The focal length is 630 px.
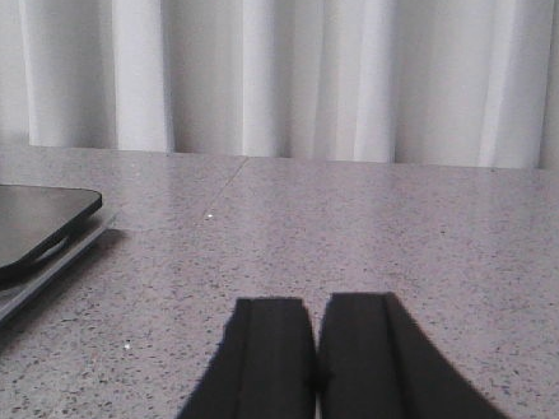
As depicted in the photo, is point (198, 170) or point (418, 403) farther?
point (198, 170)

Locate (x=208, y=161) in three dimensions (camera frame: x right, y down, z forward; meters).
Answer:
(-0.081, -0.055, 0.710)

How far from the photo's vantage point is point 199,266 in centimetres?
44.3

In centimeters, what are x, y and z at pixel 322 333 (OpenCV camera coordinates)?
(0.7, 1.9, 9.8)

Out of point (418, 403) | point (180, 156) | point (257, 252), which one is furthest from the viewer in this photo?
point (180, 156)

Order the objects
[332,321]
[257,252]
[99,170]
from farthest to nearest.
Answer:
1. [99,170]
2. [257,252]
3. [332,321]

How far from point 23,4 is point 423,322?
57.6 cm

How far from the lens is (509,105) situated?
0.68m

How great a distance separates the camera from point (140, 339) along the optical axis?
1.155 feet

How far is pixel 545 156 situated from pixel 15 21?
0.63 m

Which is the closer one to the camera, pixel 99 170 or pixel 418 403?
pixel 418 403

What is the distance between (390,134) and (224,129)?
0.20m

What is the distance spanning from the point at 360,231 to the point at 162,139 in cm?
32.2

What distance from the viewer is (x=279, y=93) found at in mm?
717

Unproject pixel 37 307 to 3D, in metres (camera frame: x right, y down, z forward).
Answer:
(-0.143, 0.058, 0.384)

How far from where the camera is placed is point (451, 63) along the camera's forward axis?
689 millimetres

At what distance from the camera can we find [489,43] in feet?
2.21

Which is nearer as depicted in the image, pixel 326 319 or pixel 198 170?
pixel 326 319

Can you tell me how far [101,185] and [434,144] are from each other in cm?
37.2

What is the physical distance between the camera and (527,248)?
1.576 feet

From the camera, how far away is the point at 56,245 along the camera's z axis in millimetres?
408

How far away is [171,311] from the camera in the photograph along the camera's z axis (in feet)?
1.25
